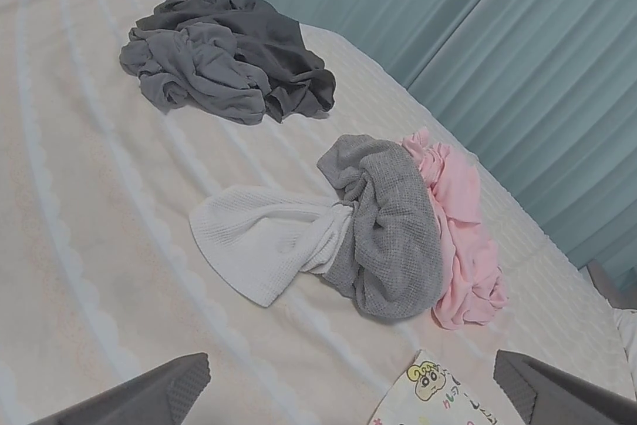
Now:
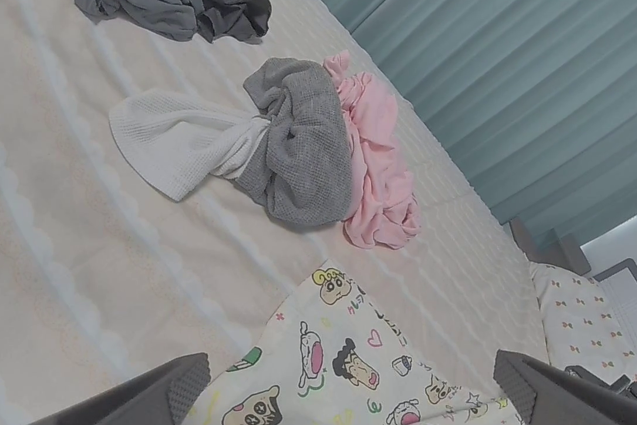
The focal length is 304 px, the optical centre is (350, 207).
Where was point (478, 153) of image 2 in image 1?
[549, 197]
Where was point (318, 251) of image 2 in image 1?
[410, 342]
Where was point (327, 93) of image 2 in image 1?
[412, 177]
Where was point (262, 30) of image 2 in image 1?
[328, 103]
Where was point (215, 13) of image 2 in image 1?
[281, 92]
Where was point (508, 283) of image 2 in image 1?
[594, 338]
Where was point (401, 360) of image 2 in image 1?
out of view
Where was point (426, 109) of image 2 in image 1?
[491, 157]
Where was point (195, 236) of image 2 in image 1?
[286, 343]
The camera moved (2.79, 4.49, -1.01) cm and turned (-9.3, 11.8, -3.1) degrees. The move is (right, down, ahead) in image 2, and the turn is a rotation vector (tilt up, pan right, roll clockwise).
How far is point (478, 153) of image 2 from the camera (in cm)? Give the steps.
Match in image 1: (549, 197)
Lens distortion: too large to triangulate
Estimated depth ≈ 147.1 cm
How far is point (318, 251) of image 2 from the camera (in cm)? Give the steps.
Match in image 1: (410, 342)
Lens distortion: too large to triangulate
Estimated depth ≈ 35.2 cm
